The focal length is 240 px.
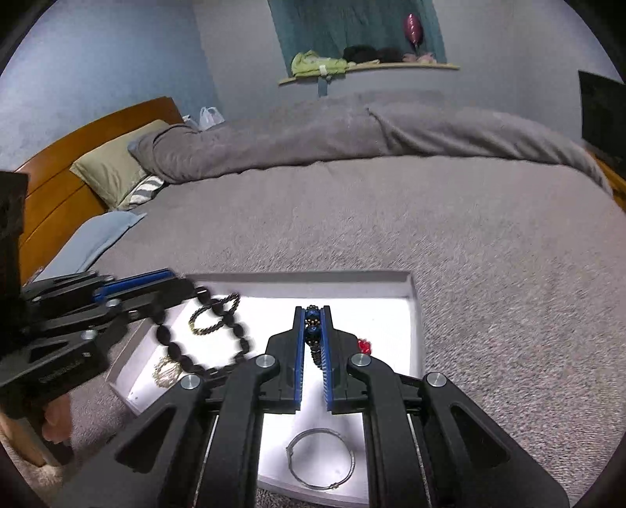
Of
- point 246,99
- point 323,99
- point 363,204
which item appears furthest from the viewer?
point 246,99

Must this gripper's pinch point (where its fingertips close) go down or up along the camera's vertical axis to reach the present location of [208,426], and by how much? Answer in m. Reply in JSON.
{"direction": "down", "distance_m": 0.019}

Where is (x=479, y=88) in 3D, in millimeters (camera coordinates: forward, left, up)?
(1317, -1487, 1476)

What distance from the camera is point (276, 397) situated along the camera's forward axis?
6.6 cm

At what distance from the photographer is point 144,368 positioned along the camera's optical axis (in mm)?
220

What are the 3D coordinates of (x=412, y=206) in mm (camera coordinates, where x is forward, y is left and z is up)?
(353, -163, 79)

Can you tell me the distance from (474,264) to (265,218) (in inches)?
13.89

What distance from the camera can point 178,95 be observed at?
142.0 cm

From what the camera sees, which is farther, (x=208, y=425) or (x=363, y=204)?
(x=363, y=204)

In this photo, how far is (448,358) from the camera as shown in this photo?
158 mm

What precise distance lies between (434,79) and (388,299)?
2210 mm

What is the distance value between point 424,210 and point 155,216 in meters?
0.749

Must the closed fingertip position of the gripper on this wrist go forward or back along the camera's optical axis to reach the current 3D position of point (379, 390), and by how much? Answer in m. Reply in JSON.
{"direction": "back", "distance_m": 0.065}

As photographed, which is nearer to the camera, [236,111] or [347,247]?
[347,247]

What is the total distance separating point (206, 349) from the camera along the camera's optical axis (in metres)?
0.233

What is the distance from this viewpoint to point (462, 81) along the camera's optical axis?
1347 millimetres

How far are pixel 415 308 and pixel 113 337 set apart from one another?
20.3 centimetres

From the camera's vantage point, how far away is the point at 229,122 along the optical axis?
1164 millimetres

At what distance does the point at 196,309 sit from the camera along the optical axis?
0.290 meters

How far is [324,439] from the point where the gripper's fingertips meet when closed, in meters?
0.095

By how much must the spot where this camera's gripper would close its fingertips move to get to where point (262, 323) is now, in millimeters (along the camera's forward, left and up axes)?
(117, 51, -34)

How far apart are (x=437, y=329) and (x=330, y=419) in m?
0.118

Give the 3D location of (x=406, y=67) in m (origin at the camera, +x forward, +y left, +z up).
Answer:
(1.448, -0.819, 1.604)

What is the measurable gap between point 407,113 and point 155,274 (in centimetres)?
66.7

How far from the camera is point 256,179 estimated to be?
0.634 metres

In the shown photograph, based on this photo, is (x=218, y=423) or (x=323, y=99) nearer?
(x=218, y=423)

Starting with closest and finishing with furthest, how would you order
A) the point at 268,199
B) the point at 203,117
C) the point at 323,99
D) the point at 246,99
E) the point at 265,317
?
the point at 265,317 → the point at 268,199 → the point at 323,99 → the point at 203,117 → the point at 246,99
